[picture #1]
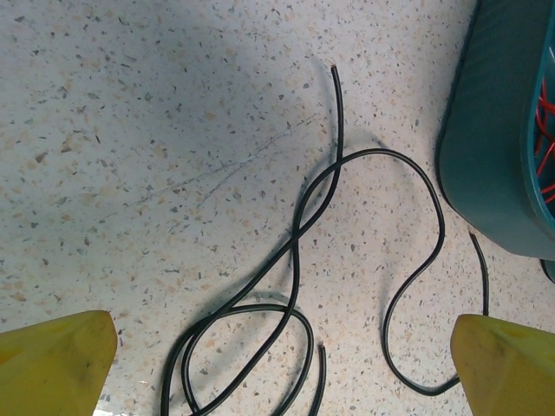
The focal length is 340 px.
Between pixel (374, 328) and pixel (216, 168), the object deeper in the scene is pixel (374, 328).
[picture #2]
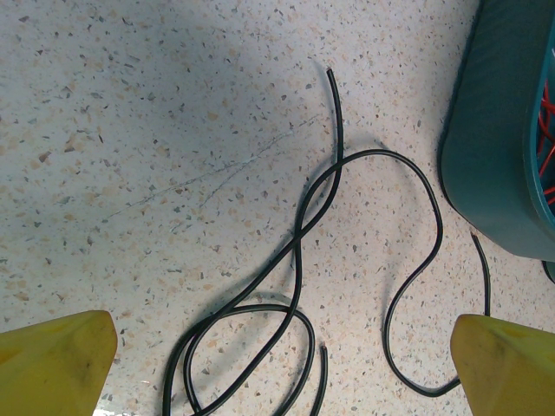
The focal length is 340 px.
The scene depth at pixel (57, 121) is thirteen centimetres.
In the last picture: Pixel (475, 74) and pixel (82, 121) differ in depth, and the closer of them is pixel (82, 121).
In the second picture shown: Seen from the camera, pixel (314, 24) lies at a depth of nineteen centimetres.
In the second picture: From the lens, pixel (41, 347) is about seven centimetres away.
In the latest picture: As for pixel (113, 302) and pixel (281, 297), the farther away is pixel (281, 297).
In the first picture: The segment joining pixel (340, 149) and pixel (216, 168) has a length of eight centimetres.
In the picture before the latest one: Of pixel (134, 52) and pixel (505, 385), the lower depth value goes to pixel (505, 385).
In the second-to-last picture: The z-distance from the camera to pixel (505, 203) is twenty centimetres.
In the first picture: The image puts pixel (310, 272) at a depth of eighteen centimetres.
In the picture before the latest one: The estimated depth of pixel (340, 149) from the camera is twenty centimetres.
